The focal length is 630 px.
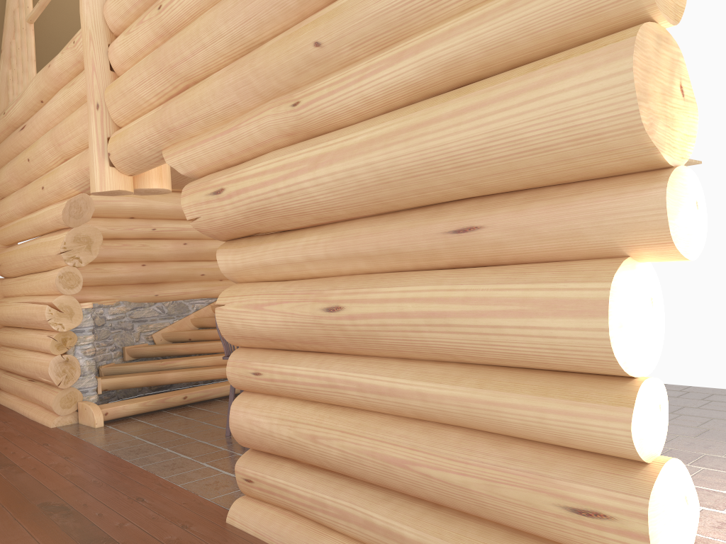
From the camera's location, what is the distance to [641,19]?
2269 millimetres

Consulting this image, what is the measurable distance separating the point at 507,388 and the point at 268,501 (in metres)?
2.18

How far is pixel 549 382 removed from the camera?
8.34ft

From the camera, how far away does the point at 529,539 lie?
8.79ft

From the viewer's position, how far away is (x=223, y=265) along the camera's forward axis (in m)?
4.55

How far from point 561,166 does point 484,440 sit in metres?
1.23

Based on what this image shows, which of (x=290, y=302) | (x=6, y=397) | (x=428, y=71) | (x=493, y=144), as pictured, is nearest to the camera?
(x=493, y=144)

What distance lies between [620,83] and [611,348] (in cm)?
92

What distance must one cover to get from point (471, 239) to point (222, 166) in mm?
2407

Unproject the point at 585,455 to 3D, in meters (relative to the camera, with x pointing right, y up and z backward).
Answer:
(0.87, -0.72, -2.45)

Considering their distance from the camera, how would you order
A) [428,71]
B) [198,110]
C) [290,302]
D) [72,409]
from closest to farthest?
[428,71]
[290,302]
[198,110]
[72,409]

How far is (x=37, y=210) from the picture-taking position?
8.26 metres

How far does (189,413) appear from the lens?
26.7ft

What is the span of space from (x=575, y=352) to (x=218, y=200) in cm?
275

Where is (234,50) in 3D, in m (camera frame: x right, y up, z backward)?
(-0.89, 1.53, -4.36)

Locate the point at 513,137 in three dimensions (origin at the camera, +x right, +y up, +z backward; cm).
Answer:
(60, 53, -249)

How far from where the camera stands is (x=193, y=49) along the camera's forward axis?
4.63 m

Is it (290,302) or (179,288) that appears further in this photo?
(179,288)

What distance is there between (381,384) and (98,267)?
24.3ft

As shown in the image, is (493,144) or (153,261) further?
(153,261)

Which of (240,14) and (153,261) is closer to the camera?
(240,14)

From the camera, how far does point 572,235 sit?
2465mm

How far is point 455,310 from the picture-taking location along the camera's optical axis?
2.76m
